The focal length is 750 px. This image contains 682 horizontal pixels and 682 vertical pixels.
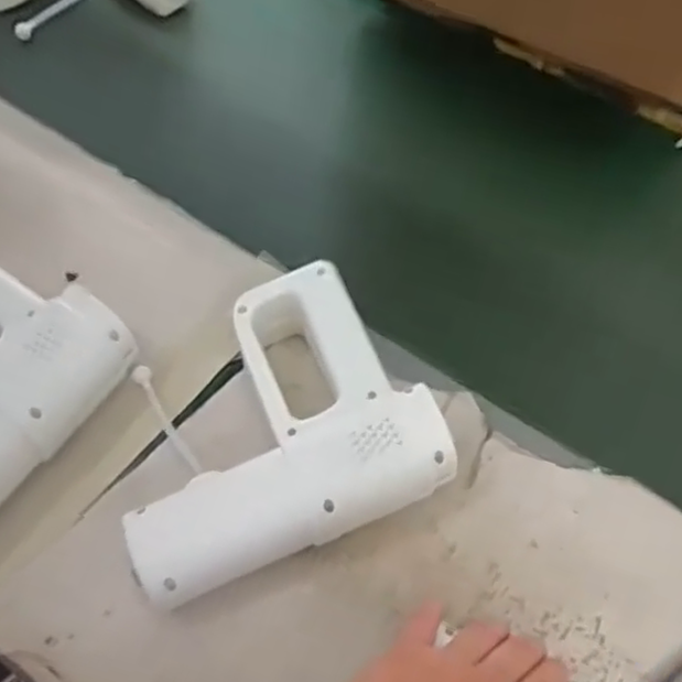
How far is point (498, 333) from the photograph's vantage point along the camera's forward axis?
0.887 metres

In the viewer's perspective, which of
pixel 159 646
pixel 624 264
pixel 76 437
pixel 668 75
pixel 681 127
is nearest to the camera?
pixel 159 646

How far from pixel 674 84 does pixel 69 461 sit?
24.01 inches

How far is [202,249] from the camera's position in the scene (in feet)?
2.322

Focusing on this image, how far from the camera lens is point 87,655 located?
0.445 m

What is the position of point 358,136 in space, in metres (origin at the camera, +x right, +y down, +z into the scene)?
(0.019, -0.203, 0.821)

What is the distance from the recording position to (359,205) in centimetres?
83.1

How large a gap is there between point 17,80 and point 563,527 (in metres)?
0.712

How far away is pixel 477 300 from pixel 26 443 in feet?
1.785

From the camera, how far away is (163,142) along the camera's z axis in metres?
0.891

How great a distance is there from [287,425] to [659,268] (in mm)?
554

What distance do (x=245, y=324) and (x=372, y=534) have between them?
17.2 cm

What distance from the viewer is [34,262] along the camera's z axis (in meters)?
0.634

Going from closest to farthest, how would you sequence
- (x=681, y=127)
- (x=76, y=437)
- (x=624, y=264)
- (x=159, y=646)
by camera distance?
(x=159, y=646) → (x=76, y=437) → (x=681, y=127) → (x=624, y=264)

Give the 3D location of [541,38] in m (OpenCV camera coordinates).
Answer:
(0.188, -0.274, 0.755)

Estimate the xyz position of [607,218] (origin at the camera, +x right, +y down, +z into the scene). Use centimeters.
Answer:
(29.7, -12.7, 86.5)

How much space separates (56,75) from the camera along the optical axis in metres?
0.860

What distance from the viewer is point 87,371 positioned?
1.694 feet

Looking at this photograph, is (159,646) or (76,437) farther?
(76,437)

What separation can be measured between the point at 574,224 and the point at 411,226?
0.186 meters

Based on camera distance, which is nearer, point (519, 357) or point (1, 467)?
point (1, 467)

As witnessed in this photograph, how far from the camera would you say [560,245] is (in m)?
0.874

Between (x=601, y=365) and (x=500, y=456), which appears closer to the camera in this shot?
(x=500, y=456)
